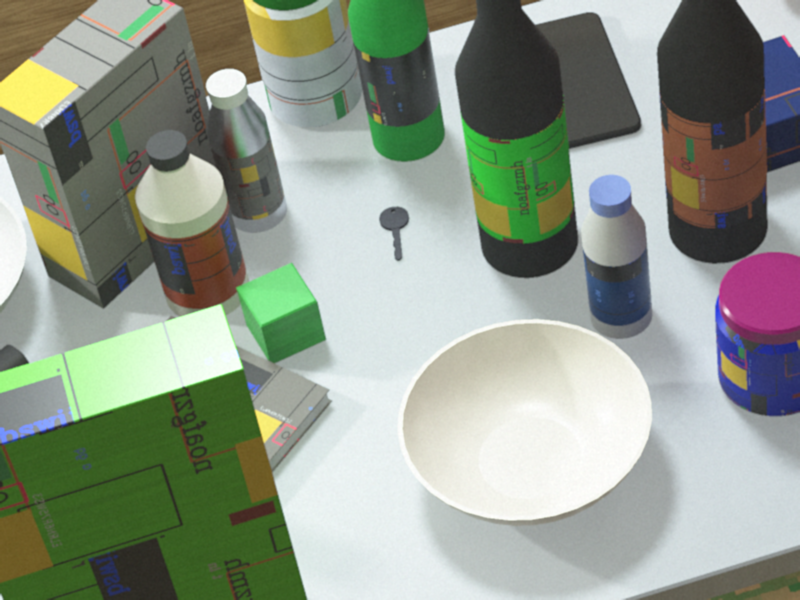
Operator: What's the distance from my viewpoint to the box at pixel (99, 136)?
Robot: about 1.79 metres
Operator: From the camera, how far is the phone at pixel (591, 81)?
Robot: about 1.97 metres
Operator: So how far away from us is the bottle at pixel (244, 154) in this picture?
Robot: about 1.85 metres
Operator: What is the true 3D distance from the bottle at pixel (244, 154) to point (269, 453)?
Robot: about 0.25 metres
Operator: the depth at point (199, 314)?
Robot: about 1.44 metres
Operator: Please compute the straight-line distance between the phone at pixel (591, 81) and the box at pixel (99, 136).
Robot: about 0.42 metres
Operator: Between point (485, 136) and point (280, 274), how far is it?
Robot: about 0.20 metres
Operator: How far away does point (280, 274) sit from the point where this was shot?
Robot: about 1.82 metres
